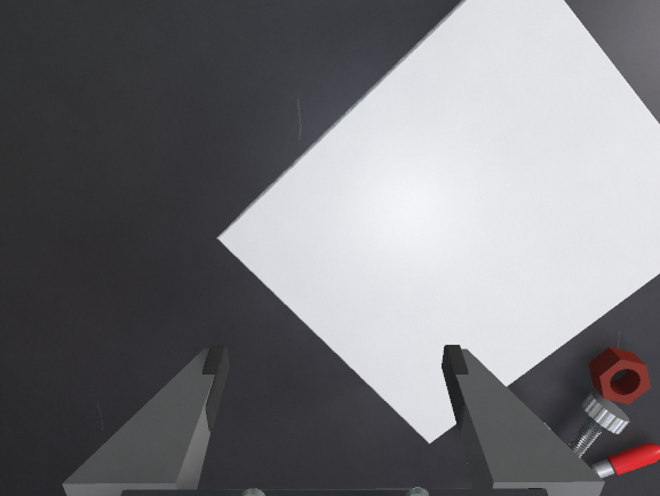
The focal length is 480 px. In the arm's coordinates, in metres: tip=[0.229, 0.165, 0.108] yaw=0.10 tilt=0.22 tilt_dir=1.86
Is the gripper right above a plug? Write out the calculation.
Plug: pixel (628, 459)
Where the gripper would land: (344, 253)
Error right in the picture: about 0.212 m
Error up in the picture: about -0.181 m
Picture right, in the arm's axes = (cos(yaw), sin(yaw)) = (cos(0.10), sin(0.10)) = (0.995, 0.100)
Picture up, in the arm's axes = (-sin(yaw), cos(yaw)) = (-0.100, 0.995)
Move = error right * picture right + error up * picture up = 0.212 * (0.995, 0.100) + (-0.181) * (-0.100, 0.995) = (0.229, -0.159) m
New position = tip + move = (0.229, 0.165) + (0.229, -0.159) = (0.458, 0.006) m
Distance to move = sqrt(0.229^2 + (-0.159)^2) = 0.279 m
Lined up (within 0.02 m)? 0.279 >= 0.02, so no
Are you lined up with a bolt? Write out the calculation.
Bolt: pixel (598, 420)
Where the gripper would land: (344, 253)
Error right in the picture: about 0.178 m
Error up in the picture: about -0.137 m
Picture right, in the arm's axes = (cos(yaw), sin(yaw)) = (cos(0.10), sin(0.10)) = (0.995, 0.100)
Picture up, in the arm's axes = (-sin(yaw), cos(yaw)) = (-0.100, 0.995)
Move = error right * picture right + error up * picture up = 0.178 * (0.995, 0.100) + (-0.137) * (-0.100, 0.995) = (0.191, -0.119) m
New position = tip + move = (0.229, 0.165) + (0.191, -0.119) = (0.420, 0.046) m
Distance to move = sqrt(0.191^2 + (-0.119)^2) = 0.225 m
Lined up (within 0.02 m)? 0.225 >= 0.02, so no
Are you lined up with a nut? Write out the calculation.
Nut: pixel (626, 383)
Where the gripper would land: (344, 253)
Error right in the picture: about 0.203 m
Error up in the picture: about -0.119 m
Picture right, in the arm's axes = (cos(yaw), sin(yaw)) = (cos(0.10), sin(0.10)) = (0.995, 0.100)
Picture up, in the arm's axes = (-sin(yaw), cos(yaw)) = (-0.100, 0.995)
Move = error right * picture right + error up * picture up = 0.203 * (0.995, 0.100) + (-0.119) * (-0.100, 0.995) = (0.214, -0.098) m
New position = tip + move = (0.229, 0.165) + (0.214, -0.098) = (0.443, 0.067) m
Distance to move = sqrt(0.214^2 + (-0.098)^2) = 0.235 m
Lined up (within 0.02 m)? 0.235 >= 0.02, so no
